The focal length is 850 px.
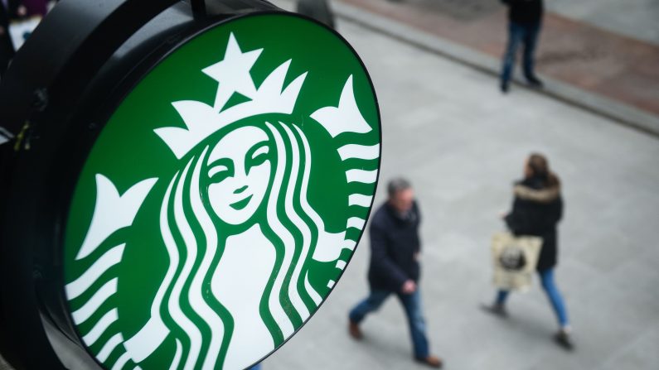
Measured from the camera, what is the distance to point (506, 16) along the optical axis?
1406 cm

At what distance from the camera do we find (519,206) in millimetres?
7293

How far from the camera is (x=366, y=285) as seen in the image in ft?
27.6

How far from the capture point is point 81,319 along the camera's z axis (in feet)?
7.09

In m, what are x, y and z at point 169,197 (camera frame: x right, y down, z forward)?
(-0.43, 0.03, 2.28)

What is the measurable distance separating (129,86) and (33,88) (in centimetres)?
28

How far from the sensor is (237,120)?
2346 millimetres

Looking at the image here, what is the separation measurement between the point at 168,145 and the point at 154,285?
1.36 ft

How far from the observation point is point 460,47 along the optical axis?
42.9 feet

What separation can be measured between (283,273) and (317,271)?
0.14m

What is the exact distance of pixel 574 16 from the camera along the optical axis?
13805mm

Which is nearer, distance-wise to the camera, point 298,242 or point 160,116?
point 160,116

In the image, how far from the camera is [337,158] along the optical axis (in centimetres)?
267

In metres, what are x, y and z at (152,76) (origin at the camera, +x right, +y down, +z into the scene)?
(-0.43, -0.26, 2.07)

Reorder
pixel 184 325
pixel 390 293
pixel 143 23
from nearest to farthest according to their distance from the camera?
pixel 143 23, pixel 184 325, pixel 390 293

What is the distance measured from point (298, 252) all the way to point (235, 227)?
0.29 meters

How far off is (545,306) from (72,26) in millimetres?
6684

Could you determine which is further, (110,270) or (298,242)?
(298,242)

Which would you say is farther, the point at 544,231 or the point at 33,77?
the point at 544,231

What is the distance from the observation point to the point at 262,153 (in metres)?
2.46

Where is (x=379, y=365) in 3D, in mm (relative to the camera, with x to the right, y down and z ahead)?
(440, 1600, 7531)

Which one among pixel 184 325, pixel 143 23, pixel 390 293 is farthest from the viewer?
pixel 390 293

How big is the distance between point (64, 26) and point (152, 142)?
0.39 m
